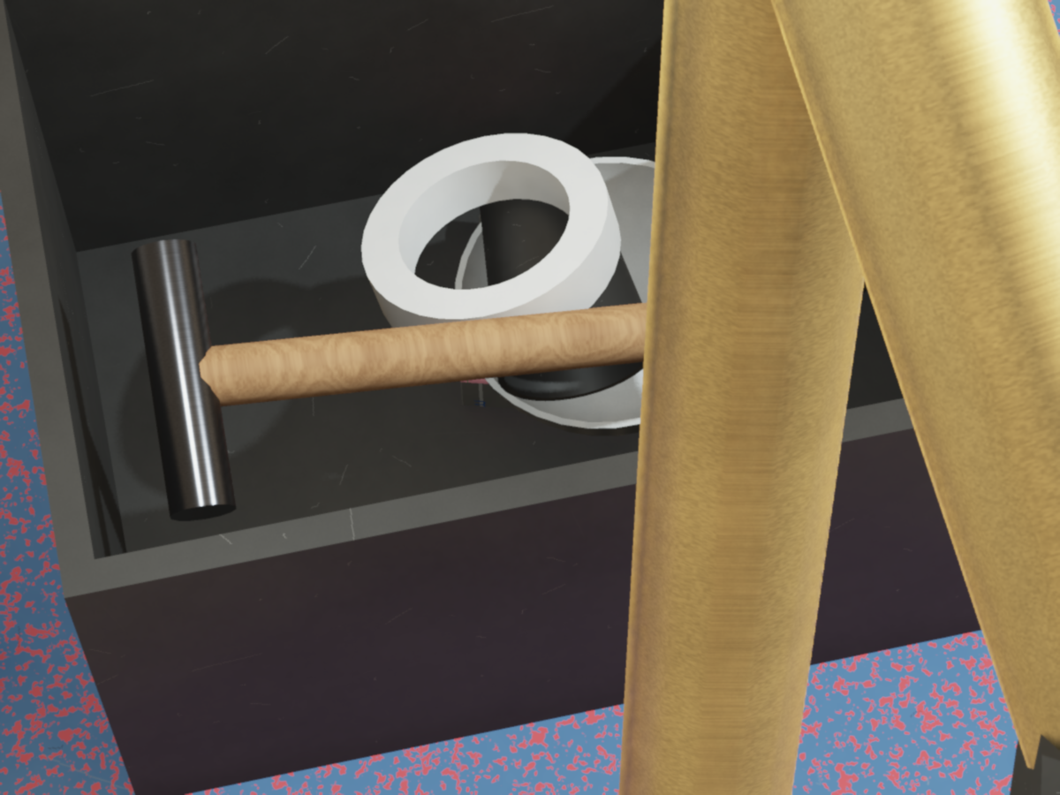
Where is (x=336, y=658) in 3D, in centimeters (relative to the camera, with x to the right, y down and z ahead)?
(-8.0, 10.8, 125.3)

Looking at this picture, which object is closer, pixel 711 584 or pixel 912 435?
pixel 711 584

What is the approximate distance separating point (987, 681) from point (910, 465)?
0.19 m

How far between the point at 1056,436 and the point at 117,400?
2.635 ft

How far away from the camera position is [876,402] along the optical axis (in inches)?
56.33

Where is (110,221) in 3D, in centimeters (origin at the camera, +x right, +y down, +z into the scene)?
(-20.1, -8.5, 145.9)

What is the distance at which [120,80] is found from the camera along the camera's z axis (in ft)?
4.47

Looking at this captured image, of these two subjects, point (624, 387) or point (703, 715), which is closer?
point (703, 715)

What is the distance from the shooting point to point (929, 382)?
71.1cm

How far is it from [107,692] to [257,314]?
0.28m

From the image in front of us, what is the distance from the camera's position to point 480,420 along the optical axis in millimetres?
1430

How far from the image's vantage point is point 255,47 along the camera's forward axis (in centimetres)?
136.1

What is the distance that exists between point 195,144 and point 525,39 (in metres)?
0.16

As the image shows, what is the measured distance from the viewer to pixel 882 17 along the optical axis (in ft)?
2.27

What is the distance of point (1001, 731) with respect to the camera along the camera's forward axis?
4.445ft

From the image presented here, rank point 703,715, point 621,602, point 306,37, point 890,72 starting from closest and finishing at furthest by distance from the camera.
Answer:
1. point 890,72
2. point 703,715
3. point 621,602
4. point 306,37

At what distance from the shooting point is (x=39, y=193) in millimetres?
1269
